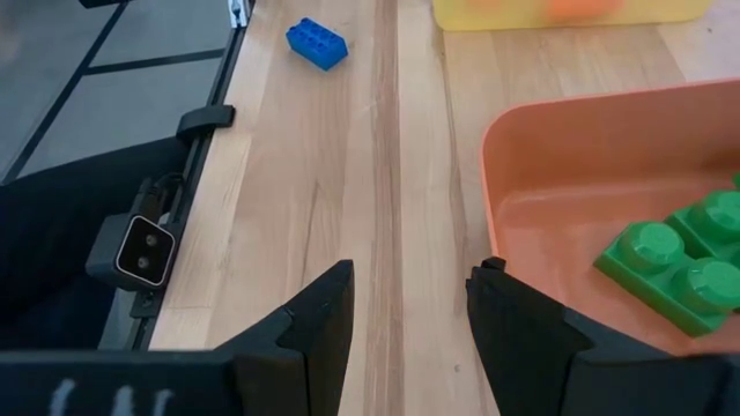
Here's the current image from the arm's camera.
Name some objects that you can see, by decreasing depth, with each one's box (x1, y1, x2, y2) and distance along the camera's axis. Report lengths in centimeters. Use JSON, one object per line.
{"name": "blue toy block", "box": [286, 17, 348, 70], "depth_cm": 38.2}
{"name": "orange plastic bin", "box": [481, 80, 740, 355], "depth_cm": 26.2}
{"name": "black camera", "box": [86, 214, 176, 291], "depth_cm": 25.9}
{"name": "green toy block", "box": [665, 191, 740, 267], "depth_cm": 20.8}
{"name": "green toy block", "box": [594, 222, 740, 336], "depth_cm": 20.0}

